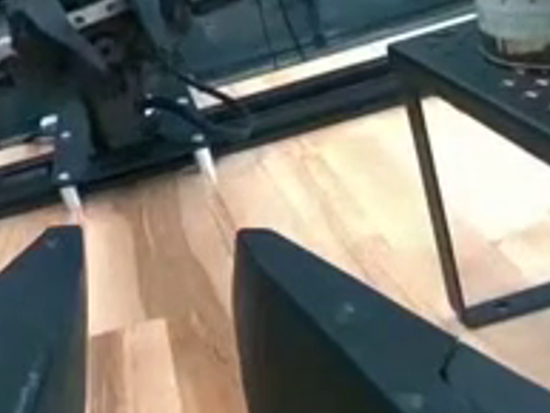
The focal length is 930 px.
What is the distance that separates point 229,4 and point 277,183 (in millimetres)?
148

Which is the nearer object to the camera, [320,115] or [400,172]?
[400,172]

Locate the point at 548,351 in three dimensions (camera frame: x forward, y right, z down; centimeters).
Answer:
(43.6, 11.4, 6.1)

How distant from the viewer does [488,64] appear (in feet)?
1.218

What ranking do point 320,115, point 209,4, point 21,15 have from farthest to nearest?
point 320,115
point 209,4
point 21,15

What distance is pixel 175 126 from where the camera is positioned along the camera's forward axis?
0.747 m

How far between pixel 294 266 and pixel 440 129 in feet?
1.995

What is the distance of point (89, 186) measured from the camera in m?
0.728

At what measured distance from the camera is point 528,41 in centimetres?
34.7

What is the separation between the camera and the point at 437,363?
76 millimetres

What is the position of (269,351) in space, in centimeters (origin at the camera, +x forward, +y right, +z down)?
(9.3, -0.1, 1.4)

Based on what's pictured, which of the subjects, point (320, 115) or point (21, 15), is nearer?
point (21, 15)

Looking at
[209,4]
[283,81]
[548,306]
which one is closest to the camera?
[548,306]

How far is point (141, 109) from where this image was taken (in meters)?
0.722

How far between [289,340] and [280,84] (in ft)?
2.473

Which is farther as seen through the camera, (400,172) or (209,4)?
(400,172)

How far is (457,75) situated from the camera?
37.1 cm

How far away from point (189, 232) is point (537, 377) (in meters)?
0.266

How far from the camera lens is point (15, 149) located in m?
0.839

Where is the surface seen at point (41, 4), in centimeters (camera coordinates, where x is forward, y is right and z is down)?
(50.3, -13.1, -11.4)

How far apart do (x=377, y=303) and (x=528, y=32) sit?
278mm

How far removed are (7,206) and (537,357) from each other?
44.1 cm

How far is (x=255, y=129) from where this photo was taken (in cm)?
75.6
